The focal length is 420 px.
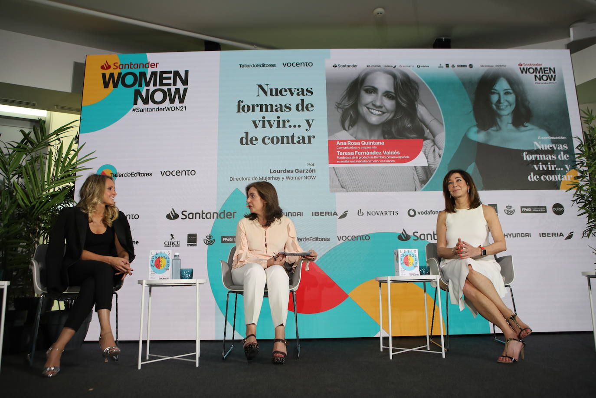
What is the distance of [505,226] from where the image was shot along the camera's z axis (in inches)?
157

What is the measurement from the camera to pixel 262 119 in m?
4.24

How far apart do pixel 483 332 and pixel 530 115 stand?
2.22m

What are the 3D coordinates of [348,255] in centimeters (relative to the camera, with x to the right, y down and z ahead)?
(48, 53, 395)

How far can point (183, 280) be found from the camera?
2.61 metres

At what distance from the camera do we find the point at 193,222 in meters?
4.03

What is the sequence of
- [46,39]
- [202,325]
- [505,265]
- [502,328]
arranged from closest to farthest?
1. [502,328]
2. [505,265]
3. [202,325]
4. [46,39]

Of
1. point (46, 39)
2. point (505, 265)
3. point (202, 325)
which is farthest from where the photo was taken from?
point (46, 39)

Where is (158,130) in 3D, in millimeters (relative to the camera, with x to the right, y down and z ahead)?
(-1415, -695, 4227)

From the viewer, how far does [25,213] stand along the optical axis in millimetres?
3523

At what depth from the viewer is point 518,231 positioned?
4004 millimetres

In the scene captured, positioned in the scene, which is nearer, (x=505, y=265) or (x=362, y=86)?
(x=505, y=265)

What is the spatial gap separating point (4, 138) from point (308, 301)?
4.93m

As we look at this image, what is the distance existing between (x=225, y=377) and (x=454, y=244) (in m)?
1.88

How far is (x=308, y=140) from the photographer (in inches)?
164

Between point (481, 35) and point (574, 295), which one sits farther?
point (481, 35)

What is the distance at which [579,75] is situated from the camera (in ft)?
15.9

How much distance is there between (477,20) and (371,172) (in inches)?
88.0

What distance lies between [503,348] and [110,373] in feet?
8.86

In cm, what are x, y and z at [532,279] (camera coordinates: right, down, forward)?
(220, 76, 392)

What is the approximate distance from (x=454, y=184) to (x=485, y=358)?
1234mm

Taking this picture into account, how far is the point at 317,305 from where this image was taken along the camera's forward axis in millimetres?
3869
